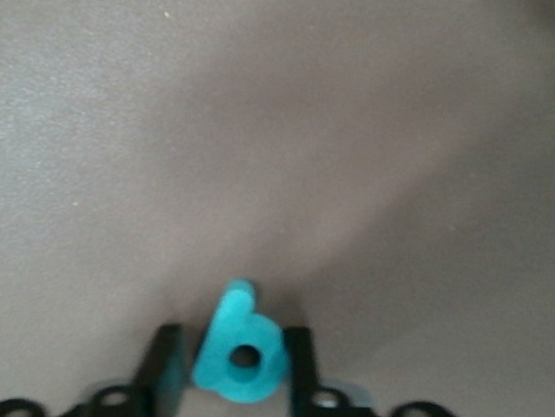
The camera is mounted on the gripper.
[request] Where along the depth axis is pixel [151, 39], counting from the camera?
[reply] Somewhere near 14.1 cm.
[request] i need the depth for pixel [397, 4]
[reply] It's about 13.8 cm away.
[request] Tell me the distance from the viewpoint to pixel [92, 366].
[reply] About 16.2 cm.
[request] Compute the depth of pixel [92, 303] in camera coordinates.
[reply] The depth is 15.8 cm.
